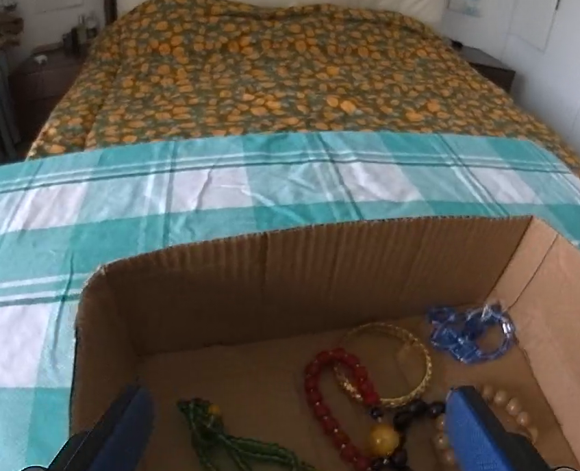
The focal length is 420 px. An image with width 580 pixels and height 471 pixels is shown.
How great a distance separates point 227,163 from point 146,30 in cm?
145.0

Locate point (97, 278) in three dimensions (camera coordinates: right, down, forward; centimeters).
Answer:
(-9.4, 2.0, 19.2)

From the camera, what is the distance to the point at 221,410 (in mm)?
233

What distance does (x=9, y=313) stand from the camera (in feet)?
0.903

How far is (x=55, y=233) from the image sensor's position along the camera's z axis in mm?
350

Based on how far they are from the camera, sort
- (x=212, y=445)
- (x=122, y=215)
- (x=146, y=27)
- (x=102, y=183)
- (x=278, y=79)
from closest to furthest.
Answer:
(x=212, y=445) < (x=122, y=215) < (x=102, y=183) < (x=278, y=79) < (x=146, y=27)

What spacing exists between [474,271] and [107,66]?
1632 millimetres

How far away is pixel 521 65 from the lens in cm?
222.5

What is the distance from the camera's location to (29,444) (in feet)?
0.661

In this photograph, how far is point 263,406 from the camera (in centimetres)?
23.7

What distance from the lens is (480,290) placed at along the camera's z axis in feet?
0.986

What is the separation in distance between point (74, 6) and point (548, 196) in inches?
87.60

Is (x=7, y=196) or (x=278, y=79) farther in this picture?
(x=278, y=79)

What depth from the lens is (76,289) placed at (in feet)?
0.985

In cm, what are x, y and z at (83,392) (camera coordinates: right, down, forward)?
(-8.9, 6.5, 15.7)

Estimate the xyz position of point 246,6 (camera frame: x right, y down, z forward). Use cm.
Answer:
(-19.6, -104.5, 171.8)

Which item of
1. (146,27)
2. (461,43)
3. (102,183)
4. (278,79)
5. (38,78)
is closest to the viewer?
(102,183)

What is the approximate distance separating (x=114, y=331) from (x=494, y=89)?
183.4 cm

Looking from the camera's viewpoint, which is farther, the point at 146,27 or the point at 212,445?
the point at 146,27

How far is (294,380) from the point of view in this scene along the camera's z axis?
0.253 meters

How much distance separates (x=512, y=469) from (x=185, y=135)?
1093 millimetres

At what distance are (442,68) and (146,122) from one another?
1.289m

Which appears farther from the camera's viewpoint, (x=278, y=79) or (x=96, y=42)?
(x=96, y=42)
